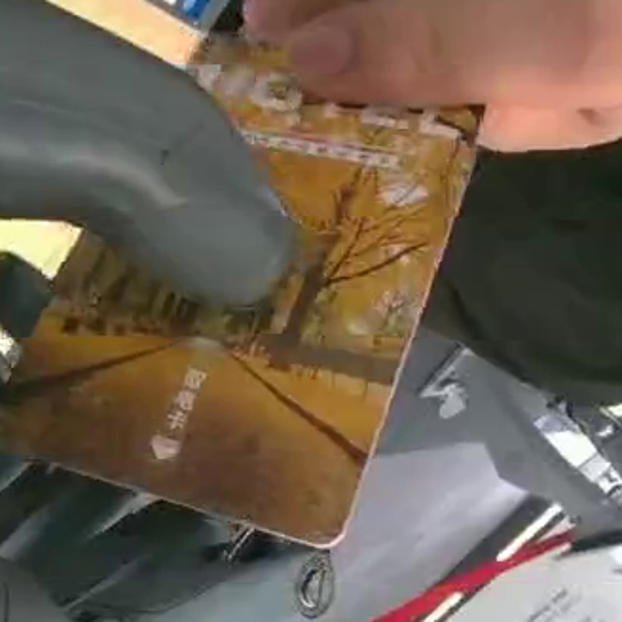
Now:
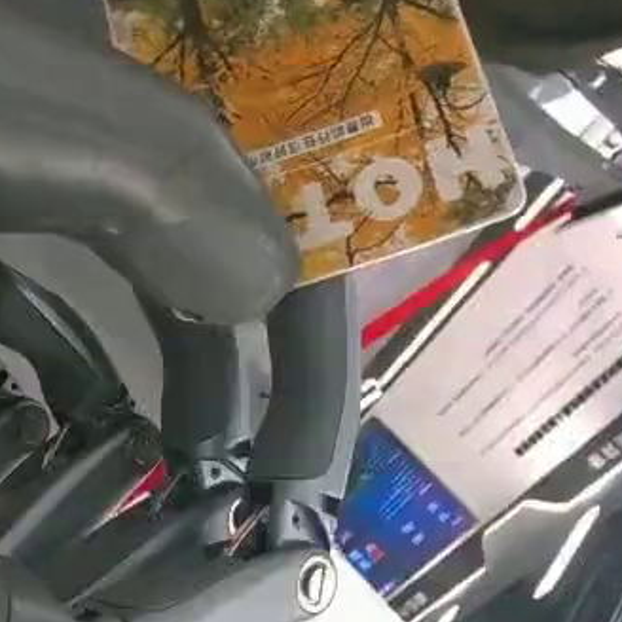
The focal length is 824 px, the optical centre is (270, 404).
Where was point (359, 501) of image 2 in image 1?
out of view
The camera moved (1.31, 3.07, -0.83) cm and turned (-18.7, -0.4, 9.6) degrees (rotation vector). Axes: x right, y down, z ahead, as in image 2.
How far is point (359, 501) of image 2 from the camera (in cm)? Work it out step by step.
Match in image 1: out of view, so can't triangulate
Estimated depth ≈ 808.1 cm
